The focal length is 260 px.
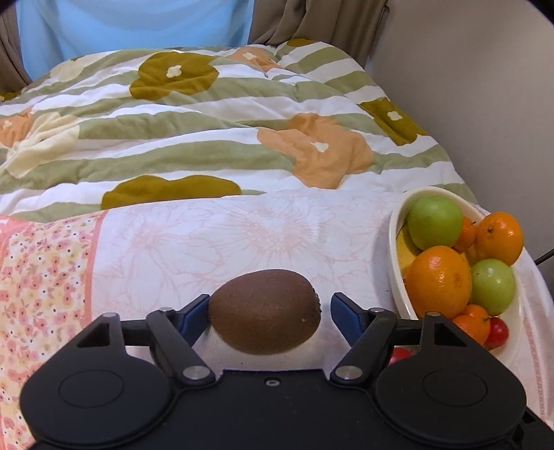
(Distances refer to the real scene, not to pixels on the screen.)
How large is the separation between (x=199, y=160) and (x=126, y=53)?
59.9 cm

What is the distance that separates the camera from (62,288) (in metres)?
0.14

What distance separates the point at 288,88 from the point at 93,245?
64.4 cm

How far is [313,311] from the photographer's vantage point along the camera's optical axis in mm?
143

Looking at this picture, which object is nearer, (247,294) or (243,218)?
(247,294)

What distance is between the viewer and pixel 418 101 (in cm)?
87.6

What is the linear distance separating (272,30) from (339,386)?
1.21 meters

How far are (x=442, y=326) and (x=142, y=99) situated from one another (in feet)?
2.45

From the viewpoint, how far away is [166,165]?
18.06 inches

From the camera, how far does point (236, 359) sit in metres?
0.15

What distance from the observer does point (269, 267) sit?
0.19 meters

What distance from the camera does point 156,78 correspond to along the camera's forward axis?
0.58 m

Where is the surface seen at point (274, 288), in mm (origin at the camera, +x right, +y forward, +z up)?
(1, 142, -27)

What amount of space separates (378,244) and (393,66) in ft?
3.89

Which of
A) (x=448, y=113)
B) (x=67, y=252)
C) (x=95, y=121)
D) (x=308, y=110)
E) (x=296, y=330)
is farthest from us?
(x=448, y=113)

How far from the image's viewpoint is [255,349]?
137mm

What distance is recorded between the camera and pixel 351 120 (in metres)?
0.62

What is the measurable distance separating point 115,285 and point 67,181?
1.506ft

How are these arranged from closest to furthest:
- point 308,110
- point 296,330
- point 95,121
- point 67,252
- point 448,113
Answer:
point 296,330
point 67,252
point 95,121
point 308,110
point 448,113

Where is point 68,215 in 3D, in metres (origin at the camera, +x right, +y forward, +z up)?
(-0.382, 0.370, 0.047)

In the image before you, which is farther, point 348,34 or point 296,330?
point 348,34

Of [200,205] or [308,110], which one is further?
[308,110]

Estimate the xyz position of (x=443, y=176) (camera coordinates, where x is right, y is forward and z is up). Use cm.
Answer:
(45.0, 56.3, 16.8)
